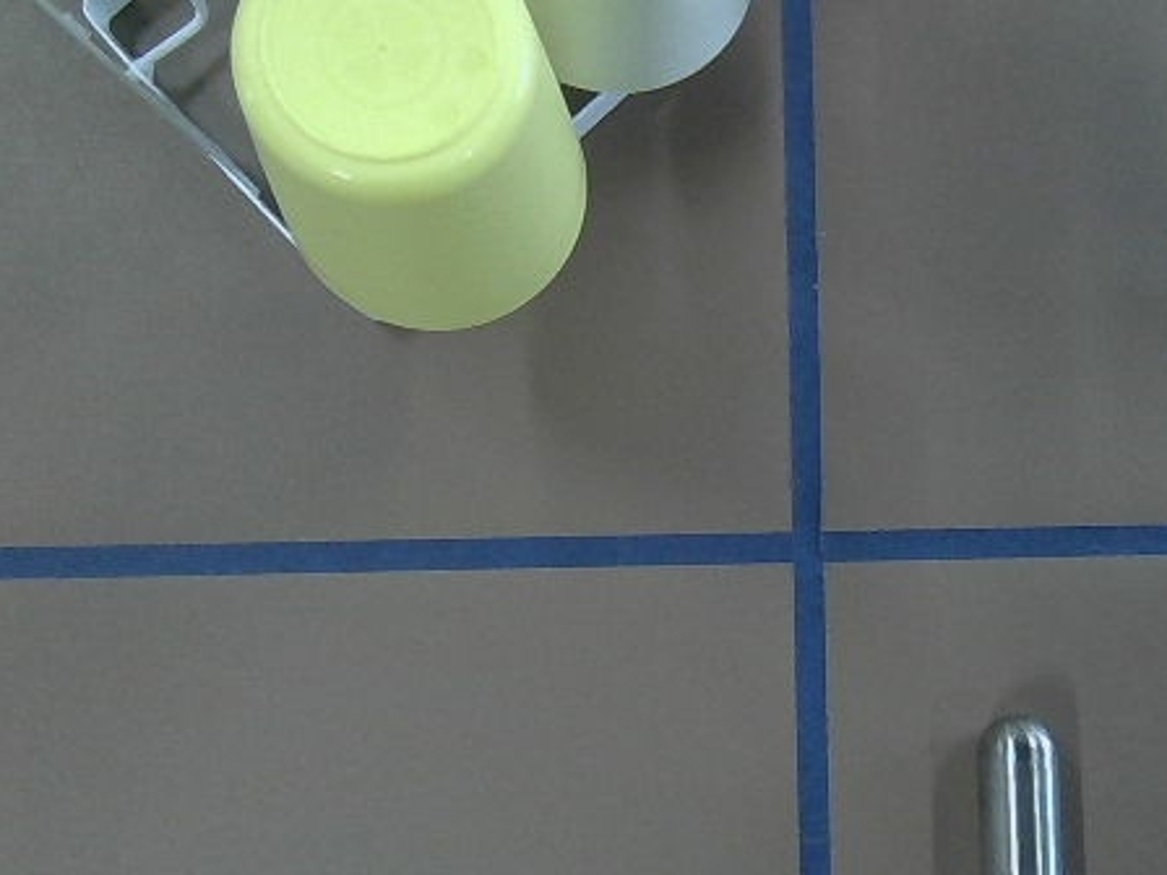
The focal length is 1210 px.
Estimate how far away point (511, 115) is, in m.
0.233
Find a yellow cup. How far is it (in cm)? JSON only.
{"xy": [392, 71], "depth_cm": 22.8}
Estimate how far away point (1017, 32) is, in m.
0.395
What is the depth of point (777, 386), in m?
0.388
